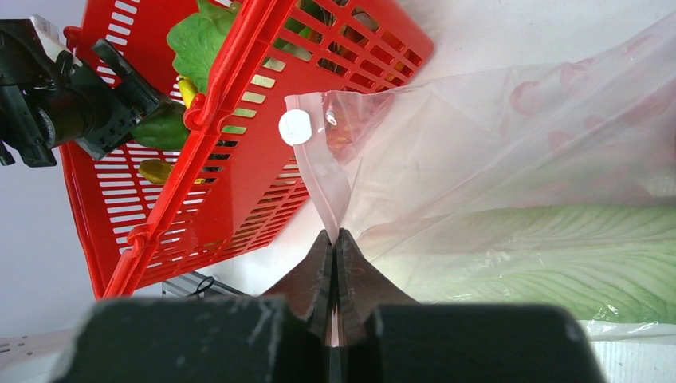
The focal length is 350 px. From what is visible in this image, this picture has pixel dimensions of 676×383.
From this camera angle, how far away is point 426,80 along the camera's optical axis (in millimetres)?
381

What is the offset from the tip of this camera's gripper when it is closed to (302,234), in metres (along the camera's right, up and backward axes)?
(-0.048, -0.047, -0.370)

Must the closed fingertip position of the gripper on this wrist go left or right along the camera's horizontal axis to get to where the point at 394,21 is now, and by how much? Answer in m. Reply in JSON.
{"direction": "right", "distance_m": 0.052}

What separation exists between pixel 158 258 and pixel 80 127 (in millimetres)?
171

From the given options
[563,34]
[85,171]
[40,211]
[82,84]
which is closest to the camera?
[563,34]

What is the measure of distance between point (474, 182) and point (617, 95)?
12.9 centimetres

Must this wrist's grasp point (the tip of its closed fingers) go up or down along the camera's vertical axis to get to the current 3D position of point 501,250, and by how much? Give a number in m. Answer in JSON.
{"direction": "down", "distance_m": 0.031}

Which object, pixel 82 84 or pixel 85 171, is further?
pixel 85 171

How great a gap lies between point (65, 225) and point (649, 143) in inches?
35.55

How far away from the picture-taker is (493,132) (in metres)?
0.304

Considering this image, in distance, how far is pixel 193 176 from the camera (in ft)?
0.893

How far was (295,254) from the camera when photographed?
1.749 ft

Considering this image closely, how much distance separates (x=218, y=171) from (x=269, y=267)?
304mm

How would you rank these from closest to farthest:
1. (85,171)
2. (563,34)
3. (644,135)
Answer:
(644,135) → (563,34) → (85,171)

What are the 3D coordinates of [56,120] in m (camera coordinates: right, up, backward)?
(-0.281, 0.072, -0.346)

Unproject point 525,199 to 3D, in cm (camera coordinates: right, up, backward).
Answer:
(16.3, -0.7, -29.0)

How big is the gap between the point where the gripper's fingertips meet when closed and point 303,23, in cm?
15.4

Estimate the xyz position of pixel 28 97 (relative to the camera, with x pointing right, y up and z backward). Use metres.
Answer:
(-0.288, 0.088, -0.322)

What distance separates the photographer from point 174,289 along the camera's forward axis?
2.612 ft

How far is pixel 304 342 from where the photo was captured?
0.150 ft

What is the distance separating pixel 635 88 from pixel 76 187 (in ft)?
2.008

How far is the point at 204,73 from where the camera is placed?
0.357m

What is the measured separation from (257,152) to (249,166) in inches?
0.73

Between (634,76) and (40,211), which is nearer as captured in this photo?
(634,76)

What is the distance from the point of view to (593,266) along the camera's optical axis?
25.6 cm

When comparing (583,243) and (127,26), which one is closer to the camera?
(583,243)

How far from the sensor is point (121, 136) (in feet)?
1.481
